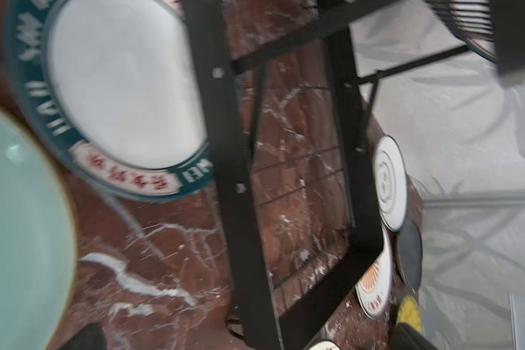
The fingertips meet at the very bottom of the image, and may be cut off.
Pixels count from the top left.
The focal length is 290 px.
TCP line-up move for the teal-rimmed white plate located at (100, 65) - Left 11.8cm; up 5.9cm.
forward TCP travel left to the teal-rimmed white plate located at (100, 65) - 18.0cm.
